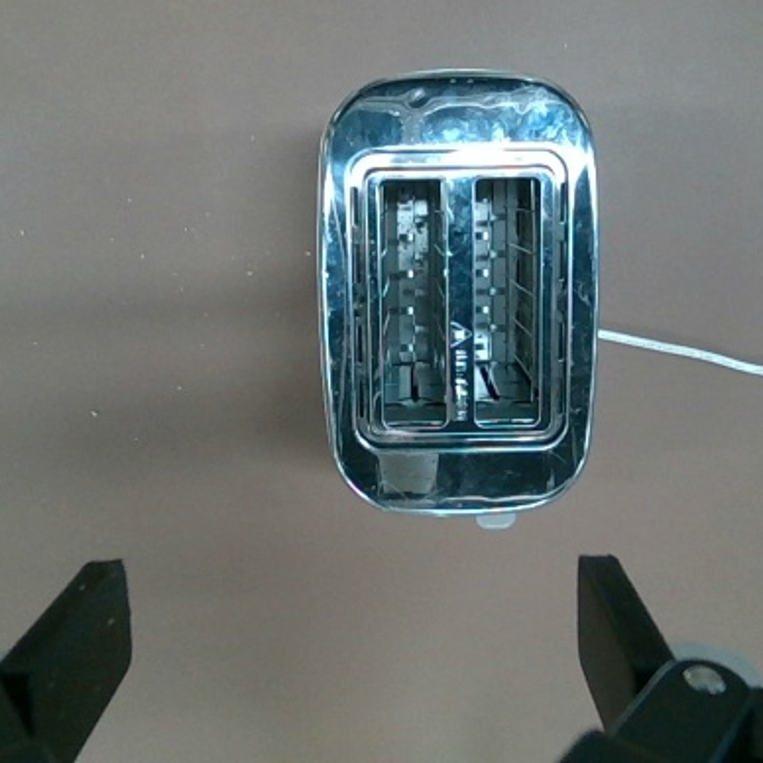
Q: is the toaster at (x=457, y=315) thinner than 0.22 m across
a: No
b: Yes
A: b: Yes
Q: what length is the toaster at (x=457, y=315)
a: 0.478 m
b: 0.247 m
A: b: 0.247 m
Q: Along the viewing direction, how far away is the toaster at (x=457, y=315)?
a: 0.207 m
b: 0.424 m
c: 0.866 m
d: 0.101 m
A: b: 0.424 m
